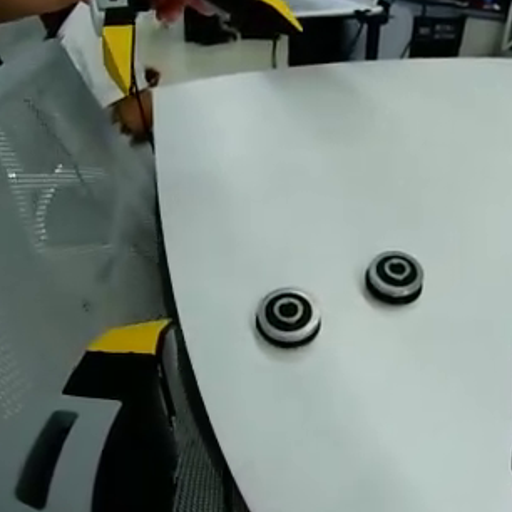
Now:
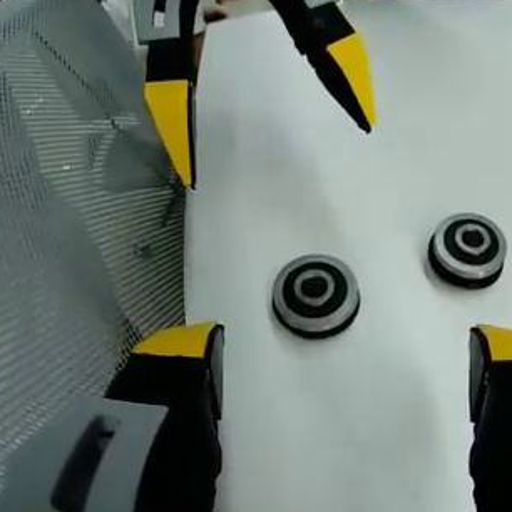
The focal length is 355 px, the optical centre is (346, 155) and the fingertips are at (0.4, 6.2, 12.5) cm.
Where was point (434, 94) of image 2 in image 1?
[357, 154]
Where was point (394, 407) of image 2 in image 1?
[355, 407]
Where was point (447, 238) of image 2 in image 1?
[379, 269]
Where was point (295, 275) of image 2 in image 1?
[273, 302]
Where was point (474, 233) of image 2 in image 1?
[398, 265]
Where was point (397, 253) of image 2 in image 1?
[341, 283]
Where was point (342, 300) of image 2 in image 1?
[309, 317]
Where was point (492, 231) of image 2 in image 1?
[412, 263]
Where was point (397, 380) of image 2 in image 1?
[354, 382]
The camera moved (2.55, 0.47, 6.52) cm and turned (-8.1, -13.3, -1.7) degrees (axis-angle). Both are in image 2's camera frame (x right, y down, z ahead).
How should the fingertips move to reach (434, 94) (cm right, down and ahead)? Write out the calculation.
In image 1: (357, 154)
Lens distortion: too large to triangulate
Estimated depth: about 33.3 cm
Right of the camera: about 8.5 cm
Down from the camera: about -5.9 cm
From the fingertips = (right, down, depth) - fingertips = (8.5, -5.9, 33.3) - (0.4, 6.2, 12.5) = (8.1, -12.1, 20.8) cm
Between the fingers? no
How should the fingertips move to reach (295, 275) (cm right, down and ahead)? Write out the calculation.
In image 1: (273, 302)
Lens distortion: too large to triangulate
Estimated depth: about 17.0 cm
Right of the camera: about -2.5 cm
Down from the camera: about 6.0 cm
From the fingertips = (right, down, depth) - fingertips = (-2.5, 6.0, 17.0) - (0.4, 6.2, 12.5) = (-2.9, -0.2, 4.5) cm
Between the fingers? no
